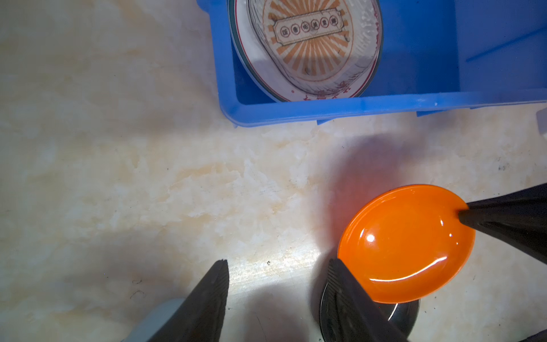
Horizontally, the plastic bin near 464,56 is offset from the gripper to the right.
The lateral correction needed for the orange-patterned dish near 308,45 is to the right.
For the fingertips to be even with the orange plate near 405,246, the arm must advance 106 mm.
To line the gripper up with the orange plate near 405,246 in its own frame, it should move 162 mm right and 102 mm down.
